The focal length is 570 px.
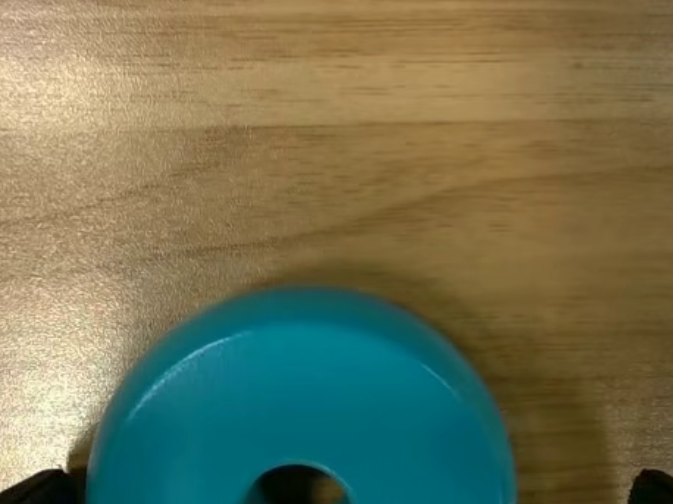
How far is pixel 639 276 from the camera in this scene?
0.303 feet

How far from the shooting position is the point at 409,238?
0.092 meters

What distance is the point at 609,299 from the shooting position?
3.64 inches

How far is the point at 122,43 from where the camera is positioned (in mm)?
91

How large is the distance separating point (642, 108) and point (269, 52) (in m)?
0.060

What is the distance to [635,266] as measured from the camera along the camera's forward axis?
92mm

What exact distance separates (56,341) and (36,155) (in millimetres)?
30

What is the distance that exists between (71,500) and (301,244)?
57 mm

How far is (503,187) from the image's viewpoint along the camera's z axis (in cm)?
9.2

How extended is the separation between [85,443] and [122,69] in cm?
6.1

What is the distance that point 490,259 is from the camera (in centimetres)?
9.2

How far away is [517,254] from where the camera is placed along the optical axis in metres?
0.092

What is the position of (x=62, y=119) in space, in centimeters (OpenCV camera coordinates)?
(-4.3, -2.1, 9.2)

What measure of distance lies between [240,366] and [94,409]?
0.118ft

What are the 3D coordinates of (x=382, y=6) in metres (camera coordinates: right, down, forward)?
(0.007, -0.038, 0.091)

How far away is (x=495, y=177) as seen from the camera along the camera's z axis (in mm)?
92

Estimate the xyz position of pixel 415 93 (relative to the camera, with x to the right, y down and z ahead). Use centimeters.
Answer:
(1.2, -2.5, 9.1)

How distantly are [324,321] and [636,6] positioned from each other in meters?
0.070
